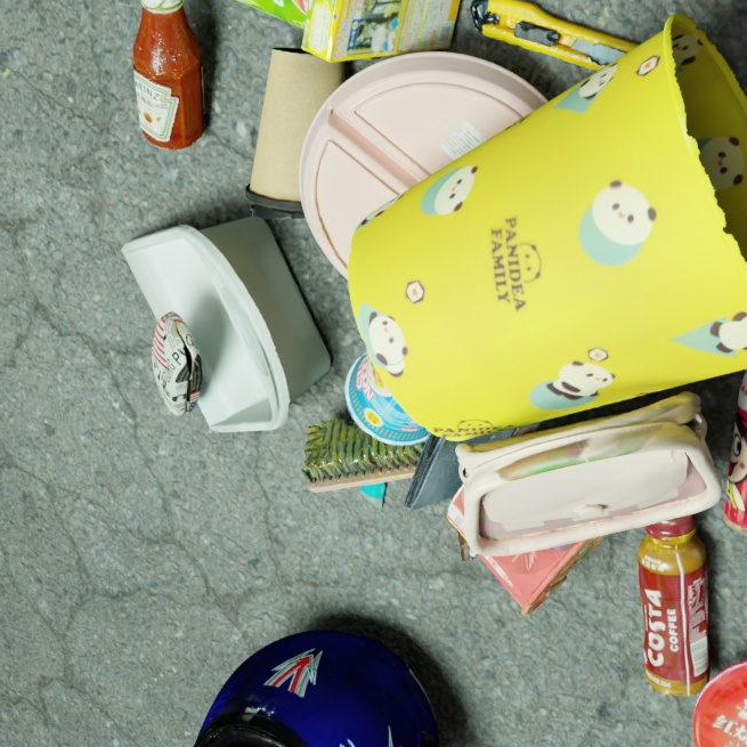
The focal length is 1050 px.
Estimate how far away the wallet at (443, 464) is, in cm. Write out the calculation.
Opposite edges: (406, 505), (519, 430)
Physical span across the line of sight ≈ 12.0 cm
Span in the image = √((519 − 406)² + (505 − 430)²) = 136 px
Depth = focal length × physical span / span in the image = 1050 × 12.0 / 136 = 92.6 cm
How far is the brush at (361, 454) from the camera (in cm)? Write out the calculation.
Opposite edges: (304, 462), (421, 446)
Physical span across the line of sight ≈ 11.2 cm
Span in the image = √((421 − 304)² + (462 − 446)²) = 118 px
Depth = focal length × physical span / span in the image = 1050 × 11.2 / 118 = 99.7 cm
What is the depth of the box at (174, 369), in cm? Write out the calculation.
Opposite edges: (163, 315), (188, 412)
Physical span across the line of sight ≈ 10.0 cm
Span in the image = √((188 − 163)² + (412 − 315)²) = 100 px
Depth = focal length × physical span / span in the image = 1050 × 10.0 / 100 = 105.0 cm
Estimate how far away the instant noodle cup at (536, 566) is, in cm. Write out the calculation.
Opposite edges: (451, 499), (589, 552)
Physical span across the line of sight ≈ 12.6 cm
Span in the image = √((589 − 451)² + (552 − 499)²) = 148 px
Depth = focal length × physical span / span in the image = 1050 × 12.6 / 148 = 89.4 cm
